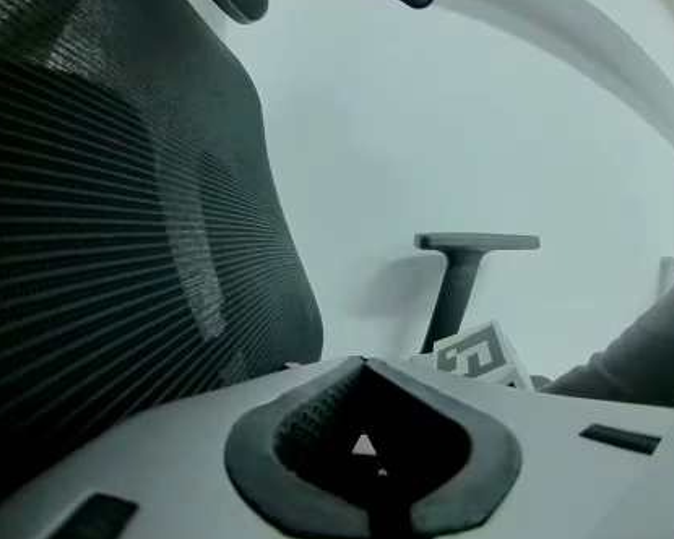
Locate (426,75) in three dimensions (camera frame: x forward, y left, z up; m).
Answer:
(0.408, -0.188, 0.415)

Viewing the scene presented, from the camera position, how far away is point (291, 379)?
3.52 inches

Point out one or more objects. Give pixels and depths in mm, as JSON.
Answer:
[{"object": "white wall", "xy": [491, 120], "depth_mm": 424}]

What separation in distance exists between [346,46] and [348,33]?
0.039 m

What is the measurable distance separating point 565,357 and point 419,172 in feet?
2.192

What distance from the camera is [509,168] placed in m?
0.441

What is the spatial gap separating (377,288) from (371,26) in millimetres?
580

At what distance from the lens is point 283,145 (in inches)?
16.81

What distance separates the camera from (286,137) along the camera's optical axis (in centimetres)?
42.5

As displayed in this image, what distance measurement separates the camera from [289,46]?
393 millimetres

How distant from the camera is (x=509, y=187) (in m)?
0.447

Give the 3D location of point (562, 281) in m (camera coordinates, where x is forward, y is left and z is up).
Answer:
(0.484, -0.572, -0.047)

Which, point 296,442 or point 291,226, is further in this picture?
point 291,226

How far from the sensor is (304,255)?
18.02 inches

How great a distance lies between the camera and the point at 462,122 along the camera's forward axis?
0.425 metres

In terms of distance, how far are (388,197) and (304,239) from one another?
0.180 meters

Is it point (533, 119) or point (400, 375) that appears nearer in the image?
point (400, 375)
